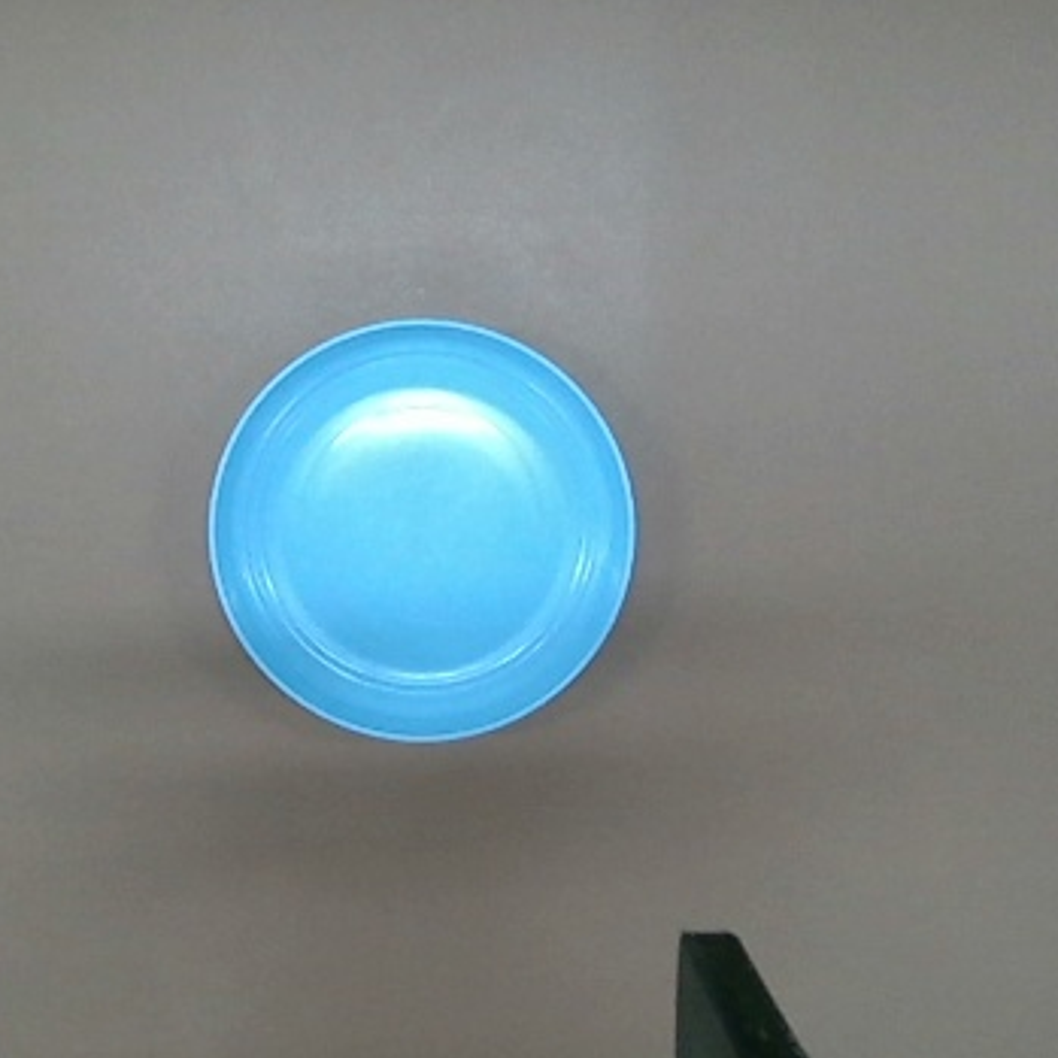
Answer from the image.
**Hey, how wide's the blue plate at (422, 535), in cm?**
20.0

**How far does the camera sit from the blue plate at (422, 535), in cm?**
56.6

